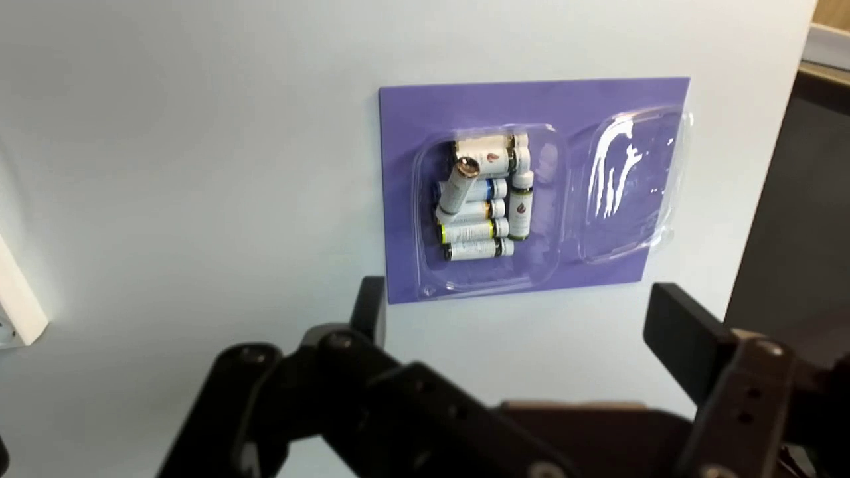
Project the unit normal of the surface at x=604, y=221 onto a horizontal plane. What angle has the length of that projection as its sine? 2°
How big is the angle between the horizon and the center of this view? 61°
